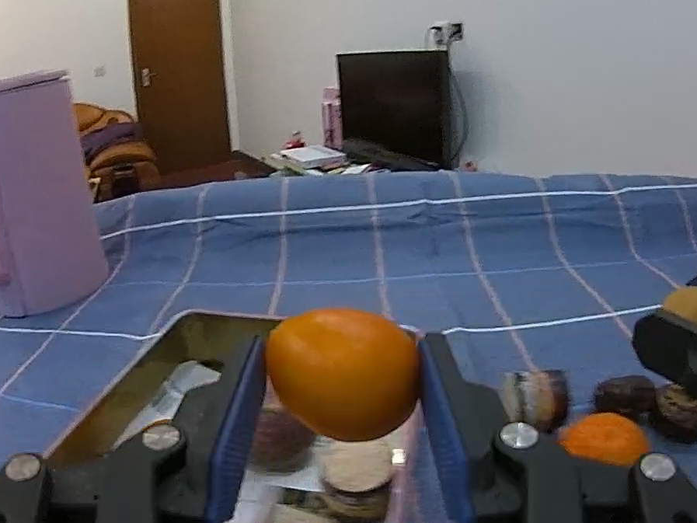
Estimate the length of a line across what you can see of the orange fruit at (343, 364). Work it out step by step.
True span ~ 3.2 cm
Edge pixels: (343, 308), (343, 441)
Apparent span = 441 - 308 = 133 px
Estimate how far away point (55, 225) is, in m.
0.37
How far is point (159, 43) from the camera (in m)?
3.86
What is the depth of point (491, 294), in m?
0.37
